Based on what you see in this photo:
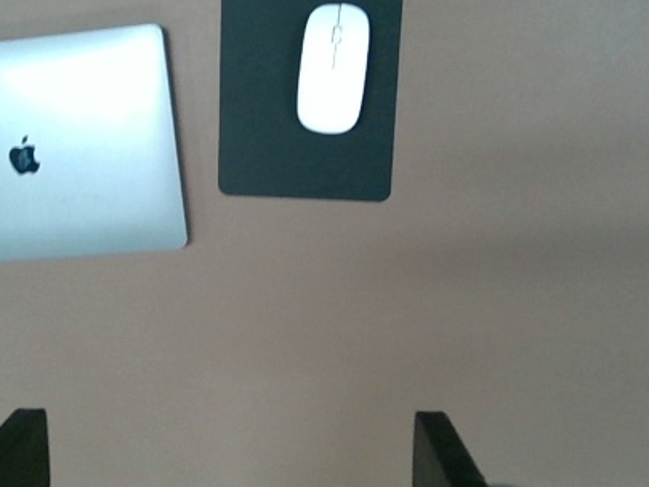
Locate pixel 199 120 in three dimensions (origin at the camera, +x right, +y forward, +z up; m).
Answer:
(-0.119, 0.578, 0.117)

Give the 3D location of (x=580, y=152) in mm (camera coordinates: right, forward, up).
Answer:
(235, 589, 84)

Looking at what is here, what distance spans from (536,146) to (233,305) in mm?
326

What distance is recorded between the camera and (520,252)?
0.611 m

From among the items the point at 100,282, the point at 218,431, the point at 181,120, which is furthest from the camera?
the point at 218,431

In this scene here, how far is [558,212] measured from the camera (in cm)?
60.2

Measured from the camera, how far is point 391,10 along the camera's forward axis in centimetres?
55.6

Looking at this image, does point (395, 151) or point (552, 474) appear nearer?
point (395, 151)

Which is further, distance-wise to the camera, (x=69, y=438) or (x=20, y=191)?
(x=69, y=438)

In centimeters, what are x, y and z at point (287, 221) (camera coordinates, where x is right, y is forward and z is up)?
(-3.6, 60.2, 2.1)

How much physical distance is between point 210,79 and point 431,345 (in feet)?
1.106

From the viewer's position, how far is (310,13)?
55.6 cm

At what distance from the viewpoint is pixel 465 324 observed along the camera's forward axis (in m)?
0.628

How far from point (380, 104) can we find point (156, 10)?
8.89 inches

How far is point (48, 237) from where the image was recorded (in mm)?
596

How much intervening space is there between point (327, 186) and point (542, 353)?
268 mm

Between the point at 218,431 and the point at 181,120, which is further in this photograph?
the point at 218,431

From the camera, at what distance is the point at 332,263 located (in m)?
0.612

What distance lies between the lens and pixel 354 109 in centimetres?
56.2

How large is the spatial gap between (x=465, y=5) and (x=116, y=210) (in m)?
0.377

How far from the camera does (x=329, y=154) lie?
587mm

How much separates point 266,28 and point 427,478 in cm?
48.8

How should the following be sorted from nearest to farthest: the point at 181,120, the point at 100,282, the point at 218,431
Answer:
the point at 181,120
the point at 100,282
the point at 218,431
